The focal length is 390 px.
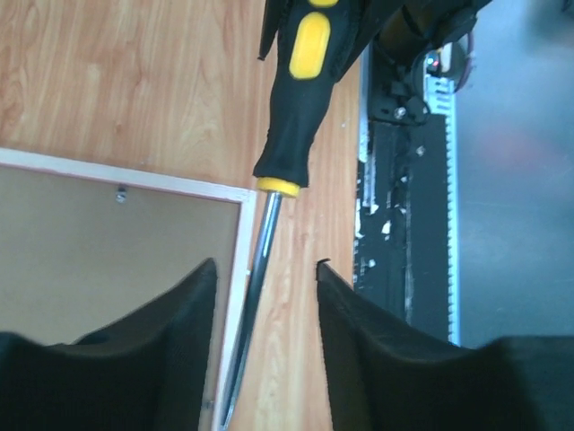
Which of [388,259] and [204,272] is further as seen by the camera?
[388,259]

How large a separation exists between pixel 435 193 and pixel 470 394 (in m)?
0.453

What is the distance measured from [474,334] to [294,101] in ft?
1.354

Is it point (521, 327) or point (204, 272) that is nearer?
point (204, 272)

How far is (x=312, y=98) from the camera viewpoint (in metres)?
0.140

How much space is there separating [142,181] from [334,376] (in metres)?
0.311

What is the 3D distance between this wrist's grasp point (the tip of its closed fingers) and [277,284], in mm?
255

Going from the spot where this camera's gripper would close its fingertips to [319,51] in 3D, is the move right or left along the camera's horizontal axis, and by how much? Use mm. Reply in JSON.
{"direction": "right", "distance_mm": 20}

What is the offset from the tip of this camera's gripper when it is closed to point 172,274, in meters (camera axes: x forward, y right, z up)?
(0.214, -0.101, -0.036)

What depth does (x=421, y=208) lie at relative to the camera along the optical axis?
45.8 cm

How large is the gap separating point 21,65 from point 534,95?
0.622 meters

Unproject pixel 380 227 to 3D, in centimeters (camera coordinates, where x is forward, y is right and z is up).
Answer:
(44.2, 10.5, -1.4)

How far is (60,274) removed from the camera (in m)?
0.337

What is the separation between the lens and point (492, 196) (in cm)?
49.0

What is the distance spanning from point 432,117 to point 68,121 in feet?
1.352

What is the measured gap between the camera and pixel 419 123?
47.4cm

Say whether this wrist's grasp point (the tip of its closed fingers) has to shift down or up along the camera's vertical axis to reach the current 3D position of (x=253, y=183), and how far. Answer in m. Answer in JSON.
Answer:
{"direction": "up", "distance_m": 0.054}

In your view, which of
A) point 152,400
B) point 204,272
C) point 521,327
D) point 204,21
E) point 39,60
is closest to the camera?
point 152,400

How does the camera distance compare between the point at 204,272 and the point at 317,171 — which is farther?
the point at 317,171

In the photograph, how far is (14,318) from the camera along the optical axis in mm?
321

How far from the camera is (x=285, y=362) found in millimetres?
387

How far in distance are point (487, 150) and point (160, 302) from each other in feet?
1.656

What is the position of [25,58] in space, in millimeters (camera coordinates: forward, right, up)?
(371, -261, 157)

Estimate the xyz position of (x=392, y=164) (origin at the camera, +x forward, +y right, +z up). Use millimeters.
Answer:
(459, 122, 59)

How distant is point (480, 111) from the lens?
0.509m

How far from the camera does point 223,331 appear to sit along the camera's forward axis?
14.36 inches

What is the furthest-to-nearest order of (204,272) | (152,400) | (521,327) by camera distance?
(521,327) → (204,272) → (152,400)
